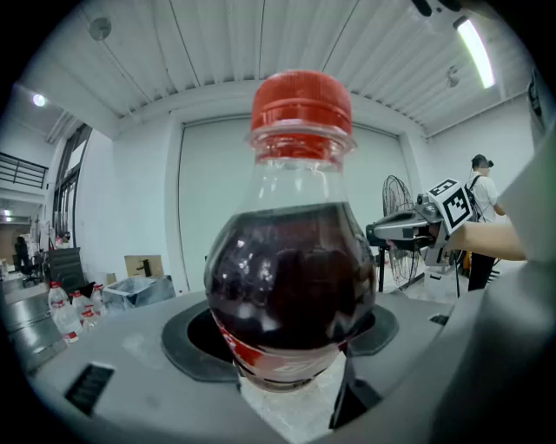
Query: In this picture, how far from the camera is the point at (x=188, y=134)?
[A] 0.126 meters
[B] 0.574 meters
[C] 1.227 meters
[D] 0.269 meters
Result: C
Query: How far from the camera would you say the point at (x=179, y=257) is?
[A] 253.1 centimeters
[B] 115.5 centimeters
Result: B
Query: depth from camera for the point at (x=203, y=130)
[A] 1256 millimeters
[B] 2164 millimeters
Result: A
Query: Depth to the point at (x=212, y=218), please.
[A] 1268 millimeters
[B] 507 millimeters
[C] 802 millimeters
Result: A
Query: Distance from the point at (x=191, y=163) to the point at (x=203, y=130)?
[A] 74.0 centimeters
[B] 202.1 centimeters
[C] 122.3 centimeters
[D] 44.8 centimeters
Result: D
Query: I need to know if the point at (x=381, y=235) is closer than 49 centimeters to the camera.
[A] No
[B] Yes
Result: B
